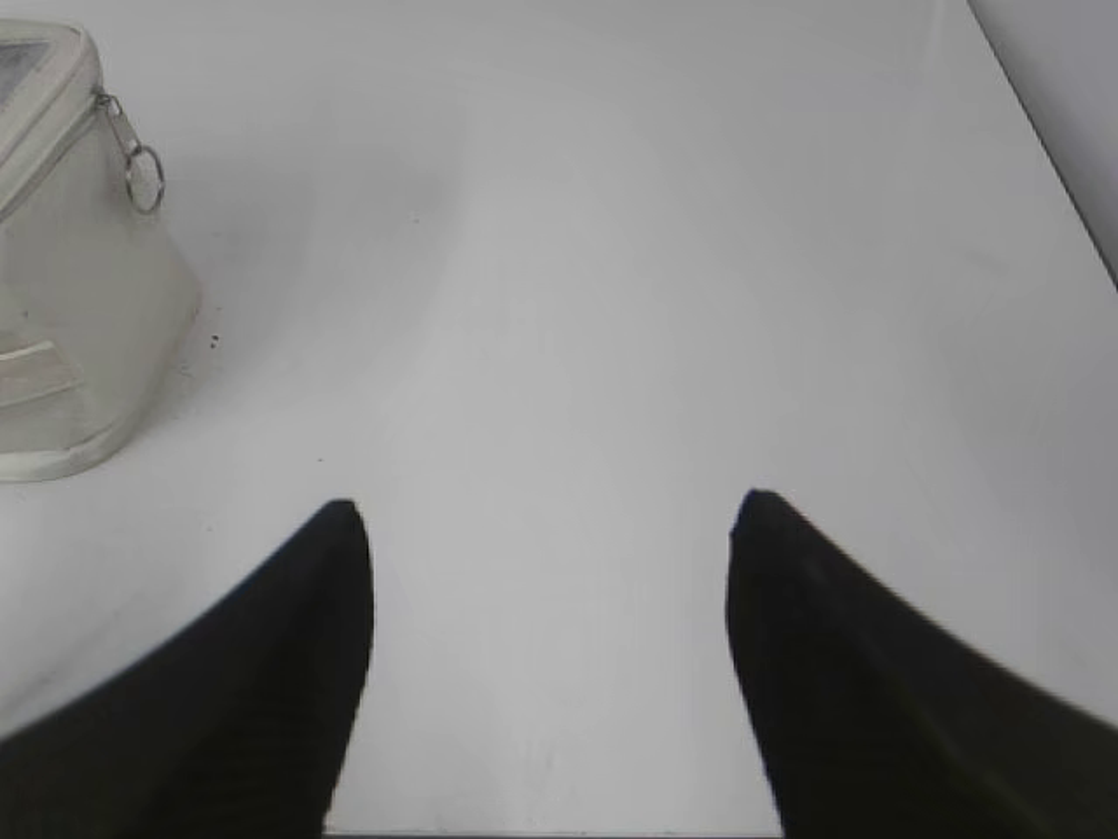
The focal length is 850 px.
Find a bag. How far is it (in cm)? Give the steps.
Pixel: (79, 315)
Opposite edges: (100, 63), (100, 462)
Size in the image = 462 − 63 = 399 px
Actual size ≈ 16.2 cm
Depth = focal length × actual size / size in the image = 850 × 16.2 / 399 = 34.5 cm
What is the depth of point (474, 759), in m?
0.317
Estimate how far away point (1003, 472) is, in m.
0.391
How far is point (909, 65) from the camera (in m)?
0.570
